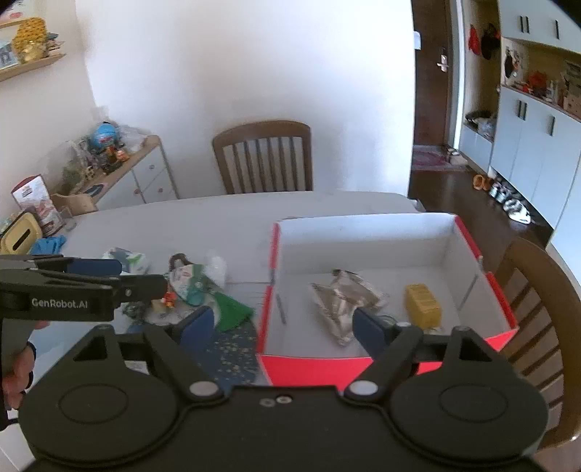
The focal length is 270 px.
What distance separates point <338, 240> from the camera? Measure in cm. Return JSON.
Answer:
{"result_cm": 40.8}
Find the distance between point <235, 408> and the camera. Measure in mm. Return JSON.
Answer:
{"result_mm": 50}
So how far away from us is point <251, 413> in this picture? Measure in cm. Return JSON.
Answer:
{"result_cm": 4.9}
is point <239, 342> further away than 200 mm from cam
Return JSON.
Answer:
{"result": true}
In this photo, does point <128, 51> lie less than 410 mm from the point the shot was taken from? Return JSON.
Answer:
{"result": false}
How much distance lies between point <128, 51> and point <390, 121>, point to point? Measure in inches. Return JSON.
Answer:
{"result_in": 54.3}
